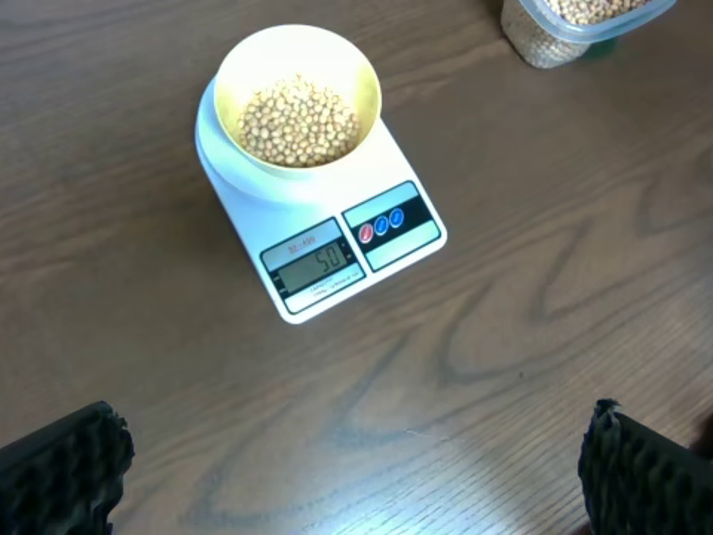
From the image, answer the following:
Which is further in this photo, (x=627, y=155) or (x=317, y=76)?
(x=627, y=155)

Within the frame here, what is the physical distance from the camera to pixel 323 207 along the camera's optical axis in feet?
1.27

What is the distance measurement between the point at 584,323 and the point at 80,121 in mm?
460

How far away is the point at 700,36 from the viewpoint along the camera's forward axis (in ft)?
1.65

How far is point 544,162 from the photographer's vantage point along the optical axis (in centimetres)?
44.3

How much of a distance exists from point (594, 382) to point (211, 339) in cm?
31.0

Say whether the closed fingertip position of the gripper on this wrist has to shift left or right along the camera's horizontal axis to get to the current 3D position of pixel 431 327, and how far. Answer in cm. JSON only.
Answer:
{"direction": "right", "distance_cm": 6.1}

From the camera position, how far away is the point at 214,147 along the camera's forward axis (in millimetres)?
366

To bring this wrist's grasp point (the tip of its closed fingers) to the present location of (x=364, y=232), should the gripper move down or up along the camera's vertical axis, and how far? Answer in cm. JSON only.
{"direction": "up", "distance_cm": 6.2}

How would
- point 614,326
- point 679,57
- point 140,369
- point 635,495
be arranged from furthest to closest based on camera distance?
1. point 679,57
2. point 614,326
3. point 140,369
4. point 635,495

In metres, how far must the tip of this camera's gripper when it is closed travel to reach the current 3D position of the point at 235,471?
0.29

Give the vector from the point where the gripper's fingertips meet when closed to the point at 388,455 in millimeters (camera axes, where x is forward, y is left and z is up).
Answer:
(267, -24, -107)

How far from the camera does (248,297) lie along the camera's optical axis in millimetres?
384

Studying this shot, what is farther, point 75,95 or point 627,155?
point 627,155

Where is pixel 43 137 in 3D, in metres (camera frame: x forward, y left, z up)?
(0.403, 0.261, 0.109)

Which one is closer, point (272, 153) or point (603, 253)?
point (272, 153)

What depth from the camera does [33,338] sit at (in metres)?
0.36

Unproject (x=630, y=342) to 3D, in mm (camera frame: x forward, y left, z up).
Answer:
(405, -232, -64)

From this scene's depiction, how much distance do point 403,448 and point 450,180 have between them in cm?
22.8

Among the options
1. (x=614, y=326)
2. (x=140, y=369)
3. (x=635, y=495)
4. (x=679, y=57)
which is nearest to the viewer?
(x=635, y=495)

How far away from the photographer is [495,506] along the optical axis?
36.0cm

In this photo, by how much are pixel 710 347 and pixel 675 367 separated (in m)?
0.04

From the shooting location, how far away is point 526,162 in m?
0.44

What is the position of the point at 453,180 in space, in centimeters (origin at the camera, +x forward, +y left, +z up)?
(42.9, -8.7, 7.7)

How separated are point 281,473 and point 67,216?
263 millimetres

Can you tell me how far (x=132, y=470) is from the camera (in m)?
0.34

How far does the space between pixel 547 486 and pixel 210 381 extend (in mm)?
270
